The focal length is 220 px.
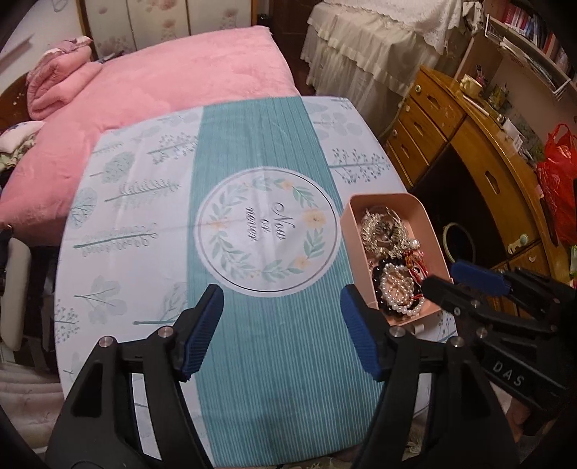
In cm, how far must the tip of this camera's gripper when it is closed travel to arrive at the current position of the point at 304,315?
14.3

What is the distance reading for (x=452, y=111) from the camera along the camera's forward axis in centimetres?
57.6

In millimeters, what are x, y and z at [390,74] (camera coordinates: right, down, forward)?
(529, -751, 811)

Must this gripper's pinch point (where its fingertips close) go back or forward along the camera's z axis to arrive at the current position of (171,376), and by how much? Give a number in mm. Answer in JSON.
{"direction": "back", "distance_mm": 79}

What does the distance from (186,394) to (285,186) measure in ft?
1.07

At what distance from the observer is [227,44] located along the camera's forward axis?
3.356ft

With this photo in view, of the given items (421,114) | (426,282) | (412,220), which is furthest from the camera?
(421,114)

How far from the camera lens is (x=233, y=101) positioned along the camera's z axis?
44.8cm

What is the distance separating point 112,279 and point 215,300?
0.26 metres

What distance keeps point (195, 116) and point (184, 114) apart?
0.111 feet

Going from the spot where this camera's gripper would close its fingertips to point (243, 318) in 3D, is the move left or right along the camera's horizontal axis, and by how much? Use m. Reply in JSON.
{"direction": "left", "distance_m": 0.047}

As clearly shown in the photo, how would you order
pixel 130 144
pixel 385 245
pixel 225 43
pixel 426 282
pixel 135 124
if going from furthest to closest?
pixel 225 43 → pixel 135 124 → pixel 130 144 → pixel 385 245 → pixel 426 282

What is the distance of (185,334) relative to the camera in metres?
0.07

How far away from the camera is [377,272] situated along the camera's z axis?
26.9 cm

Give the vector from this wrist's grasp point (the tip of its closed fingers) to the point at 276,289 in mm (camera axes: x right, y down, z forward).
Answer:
(-7, 42, 135)

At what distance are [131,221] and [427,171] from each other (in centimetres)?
106.3

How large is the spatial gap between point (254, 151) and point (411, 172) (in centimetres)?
88.8

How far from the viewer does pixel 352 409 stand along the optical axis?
0.19 meters

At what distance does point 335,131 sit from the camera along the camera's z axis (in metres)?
0.41

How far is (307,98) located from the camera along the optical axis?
1.543 feet

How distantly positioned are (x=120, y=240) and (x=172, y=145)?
0.682 ft

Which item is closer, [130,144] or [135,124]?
[130,144]

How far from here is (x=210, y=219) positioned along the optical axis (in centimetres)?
30.4

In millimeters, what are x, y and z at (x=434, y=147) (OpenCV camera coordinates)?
(640, -337, 736)

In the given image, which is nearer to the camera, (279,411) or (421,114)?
(279,411)

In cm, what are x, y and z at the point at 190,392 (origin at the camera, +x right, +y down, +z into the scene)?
(-11.0, 19.9, 19.4)

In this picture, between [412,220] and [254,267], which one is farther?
[412,220]
